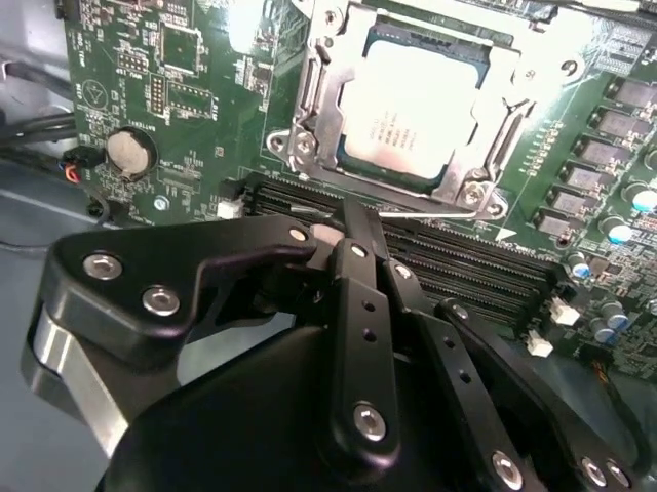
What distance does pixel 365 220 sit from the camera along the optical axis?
5.64 inches

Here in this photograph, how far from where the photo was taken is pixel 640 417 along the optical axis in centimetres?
17.6

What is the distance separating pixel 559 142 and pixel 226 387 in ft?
0.484

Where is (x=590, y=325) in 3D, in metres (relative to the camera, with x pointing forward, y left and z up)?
(0.188, -0.123, -0.038)

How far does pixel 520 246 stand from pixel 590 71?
72 millimetres

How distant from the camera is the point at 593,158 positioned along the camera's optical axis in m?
0.145

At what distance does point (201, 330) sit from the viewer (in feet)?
0.303

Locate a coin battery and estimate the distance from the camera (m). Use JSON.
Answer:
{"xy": [129, 153], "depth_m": 0.184}

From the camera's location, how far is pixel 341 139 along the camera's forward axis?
161 millimetres

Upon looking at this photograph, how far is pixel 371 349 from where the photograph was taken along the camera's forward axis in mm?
78

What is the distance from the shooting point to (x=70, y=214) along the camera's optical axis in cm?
20.7

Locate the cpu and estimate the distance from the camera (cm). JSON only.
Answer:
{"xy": [411, 108], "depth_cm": 14.8}

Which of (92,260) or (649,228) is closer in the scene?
(92,260)

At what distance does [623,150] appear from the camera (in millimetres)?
147

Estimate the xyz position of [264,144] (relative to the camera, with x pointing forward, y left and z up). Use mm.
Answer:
(175, 27, 43)

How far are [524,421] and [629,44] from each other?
0.125 m

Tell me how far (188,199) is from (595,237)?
182mm

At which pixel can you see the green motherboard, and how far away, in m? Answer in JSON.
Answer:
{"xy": [175, 82], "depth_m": 0.169}

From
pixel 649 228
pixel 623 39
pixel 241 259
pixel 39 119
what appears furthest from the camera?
pixel 39 119

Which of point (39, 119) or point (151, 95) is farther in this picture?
point (39, 119)
